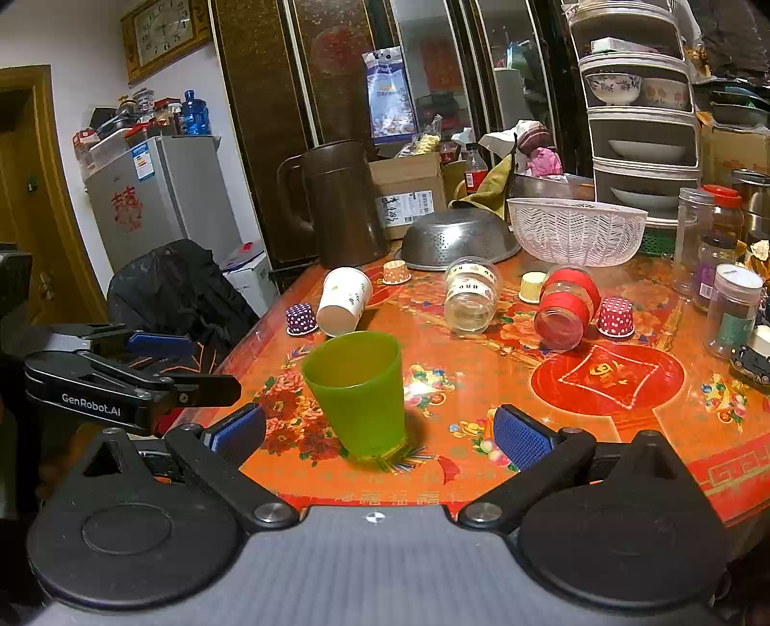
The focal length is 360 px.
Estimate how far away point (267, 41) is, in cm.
101.1
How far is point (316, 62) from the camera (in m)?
1.061
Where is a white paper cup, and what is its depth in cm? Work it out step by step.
Pixel: (346, 296)
Opposite edges: (321, 297), (364, 307)
Apparent span = sqrt((364 - 321)**2 + (307 - 297)**2) = 44 px
Physical span ~ 5.7 cm
Distance = focal length * physical span / apparent span = 360 * 5.7 / 44 = 46.6 cm
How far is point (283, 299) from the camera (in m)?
0.656
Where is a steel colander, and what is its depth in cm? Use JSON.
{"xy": [437, 240], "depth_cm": 63.5}
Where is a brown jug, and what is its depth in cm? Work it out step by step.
Pixel: (346, 225)
Opposite edges: (288, 218), (375, 197)
Apparent span = sqrt((375 - 288)**2 + (218 - 197)**2) = 89 px
Physical span ~ 18.9 cm
Distance = focal length * physical span / apparent span = 360 * 18.9 / 89 = 76.4 cm
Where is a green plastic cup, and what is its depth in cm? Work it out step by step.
Pixel: (351, 374)
Opposite edges: (348, 334), (361, 458)
Apparent span = sqrt((361 - 348)**2 + (458 - 334)**2) = 125 px
Physical span ~ 10.3 cm
Distance = focal length * physical span / apparent span = 360 * 10.3 / 125 = 29.7 cm
